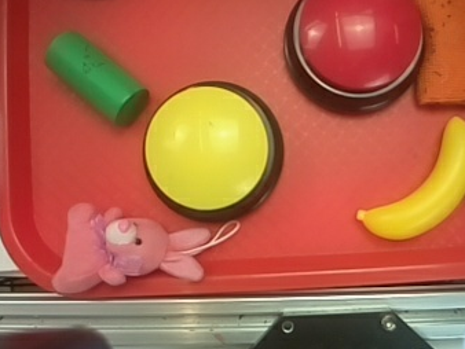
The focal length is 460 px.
Could you tell me whether the cylinder at (x=94, y=79) would fit into a gap 70 millimeters wide? Return a boolean. Answer: true
Please tell me how long the cylinder at (x=94, y=79) is. Report lengths in millimeters. Answer: 65 millimeters
